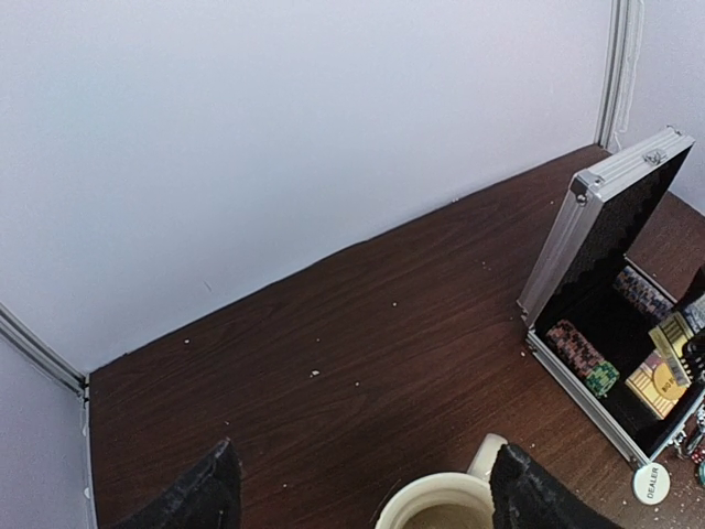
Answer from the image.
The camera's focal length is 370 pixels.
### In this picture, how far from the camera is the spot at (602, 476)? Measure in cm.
29.1 centimeters.

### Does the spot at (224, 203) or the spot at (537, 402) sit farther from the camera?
The spot at (224, 203).

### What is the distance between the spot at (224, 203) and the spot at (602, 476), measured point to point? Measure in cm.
55.0 centimeters.

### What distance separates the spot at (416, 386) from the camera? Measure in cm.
40.8 centimeters.

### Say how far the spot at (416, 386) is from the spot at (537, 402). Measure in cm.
13.9 centimeters.

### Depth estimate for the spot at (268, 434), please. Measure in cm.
39.4 centimeters.

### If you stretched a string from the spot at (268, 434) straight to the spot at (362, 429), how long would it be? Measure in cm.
11.1 centimeters.

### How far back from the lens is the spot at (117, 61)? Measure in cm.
28.8 centimeters.

